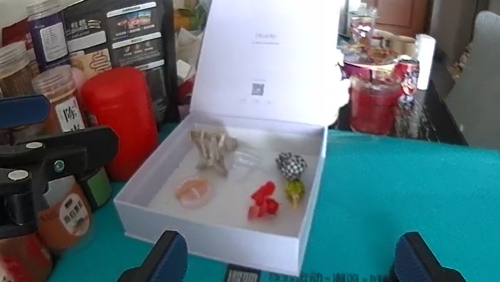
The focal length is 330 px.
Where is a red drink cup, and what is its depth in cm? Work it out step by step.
Position in the image: (374, 96)
Endpoints: (350, 104), (397, 105)
Span in the image = sqrt((397 - 350)^2 + (105 - 104)^2) = 47 px
Actual span ≈ 8.0 cm
Depth = focal length * actual span / span in the image = 330 * 8.0 / 47 = 56.2 cm
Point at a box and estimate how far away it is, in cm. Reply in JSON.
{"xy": [264, 72], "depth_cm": 50.0}
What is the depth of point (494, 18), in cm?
84.9
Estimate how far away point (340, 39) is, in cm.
96.0
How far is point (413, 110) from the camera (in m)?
0.674
